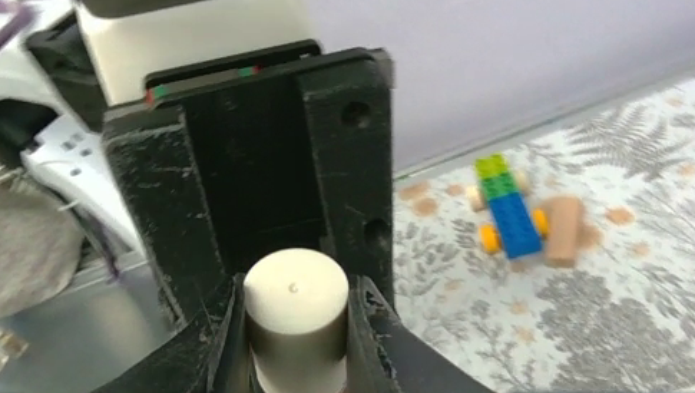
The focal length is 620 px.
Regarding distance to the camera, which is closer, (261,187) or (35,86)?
(261,187)

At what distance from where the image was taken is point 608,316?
0.528 meters

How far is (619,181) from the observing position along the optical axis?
0.630m

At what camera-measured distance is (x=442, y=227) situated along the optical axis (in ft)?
2.201

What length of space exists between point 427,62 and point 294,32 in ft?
1.975

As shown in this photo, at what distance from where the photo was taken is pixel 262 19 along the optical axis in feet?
0.533

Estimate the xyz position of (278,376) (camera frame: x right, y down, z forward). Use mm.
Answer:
(-16, 41, 139)

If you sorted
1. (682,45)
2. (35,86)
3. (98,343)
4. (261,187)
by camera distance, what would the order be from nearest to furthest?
(261,187) → (35,86) → (98,343) → (682,45)

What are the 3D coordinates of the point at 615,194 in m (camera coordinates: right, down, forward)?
(0.259, -0.002, 0.622)

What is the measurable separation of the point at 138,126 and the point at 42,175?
0.396 meters

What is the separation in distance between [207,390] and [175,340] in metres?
0.020

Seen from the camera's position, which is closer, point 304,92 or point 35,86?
point 304,92

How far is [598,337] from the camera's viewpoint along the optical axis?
1.693 feet

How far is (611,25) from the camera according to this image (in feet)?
2.463

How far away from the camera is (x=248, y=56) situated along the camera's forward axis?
166 millimetres

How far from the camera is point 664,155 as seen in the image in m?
0.635

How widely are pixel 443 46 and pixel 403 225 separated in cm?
21.9

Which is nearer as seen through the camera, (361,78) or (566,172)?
(361,78)

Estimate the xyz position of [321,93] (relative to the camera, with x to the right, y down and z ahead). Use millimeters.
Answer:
(-7, -25, 153)

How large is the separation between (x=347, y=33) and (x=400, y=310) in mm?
318

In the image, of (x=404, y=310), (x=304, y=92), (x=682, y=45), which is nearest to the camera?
(x=304, y=92)

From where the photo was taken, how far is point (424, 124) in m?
0.801

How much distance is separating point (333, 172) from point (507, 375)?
41.6 centimetres
